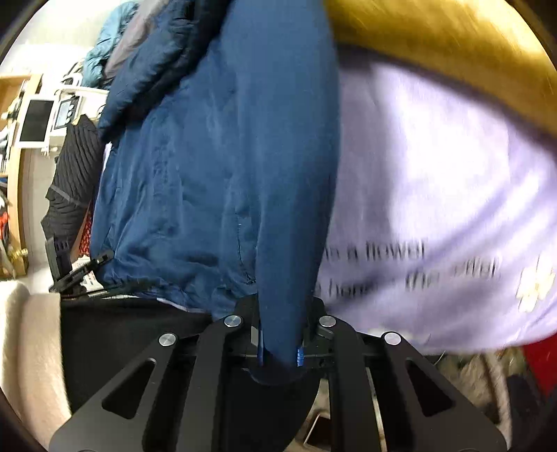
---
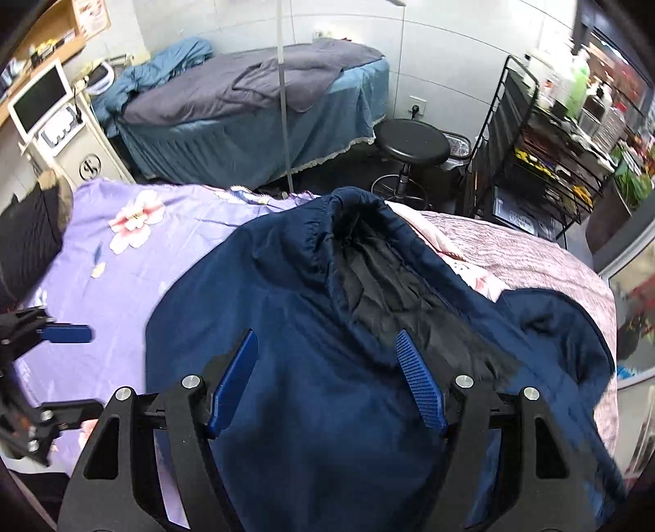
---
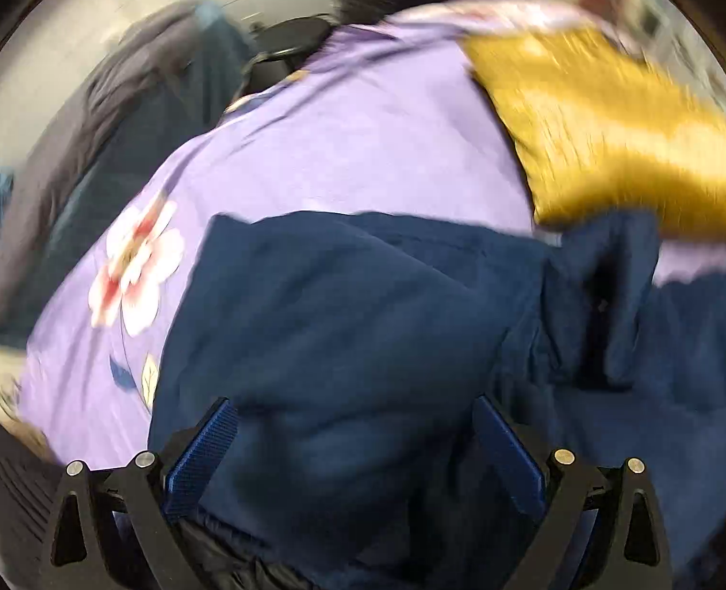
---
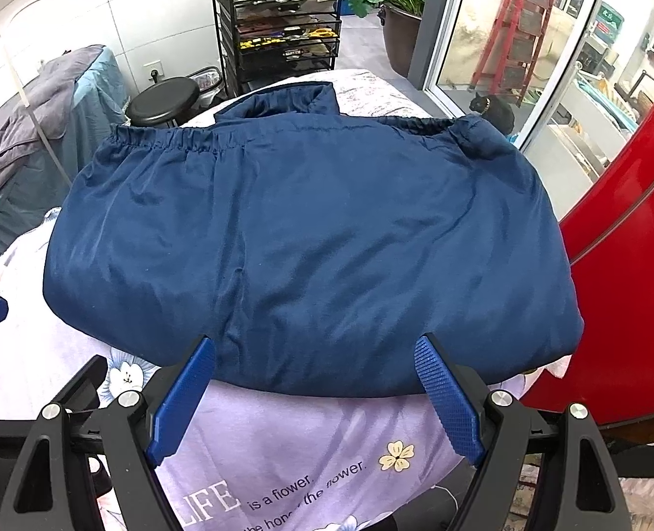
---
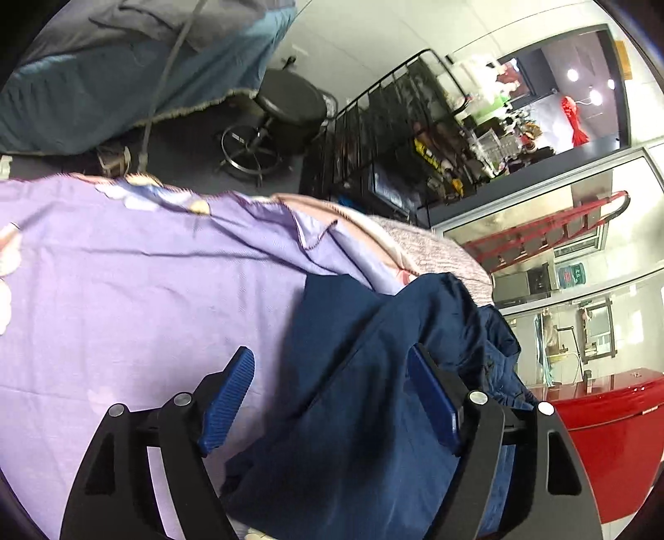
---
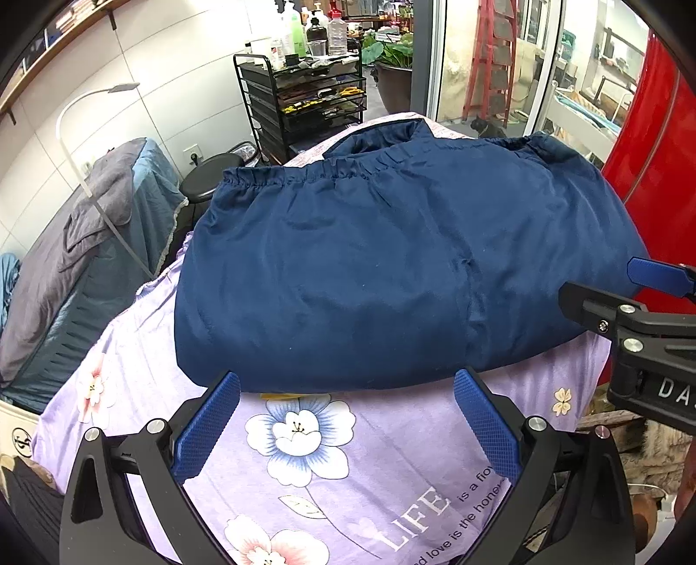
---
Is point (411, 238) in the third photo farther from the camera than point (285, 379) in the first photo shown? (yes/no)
Yes
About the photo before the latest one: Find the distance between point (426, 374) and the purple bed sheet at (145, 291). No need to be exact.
About 223 millimetres
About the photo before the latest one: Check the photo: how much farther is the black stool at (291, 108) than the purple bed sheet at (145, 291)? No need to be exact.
About 482 millimetres
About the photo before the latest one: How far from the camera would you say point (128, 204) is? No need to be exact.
About 183 millimetres
